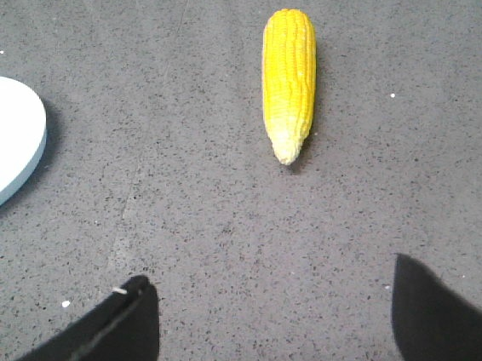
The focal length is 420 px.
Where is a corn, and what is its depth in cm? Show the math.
Position in the image: (288, 77)
Edges: (262, 87), (314, 87)
Size in pixels = 314 − 262 = 52 px
Physical size ≈ 4.5 cm
Distance = focal length × physical size / size in pixels = 420 × 4.5 / 52 = 36.3 cm
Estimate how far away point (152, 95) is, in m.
0.415
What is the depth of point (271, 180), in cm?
34.6
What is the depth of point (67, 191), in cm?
34.7
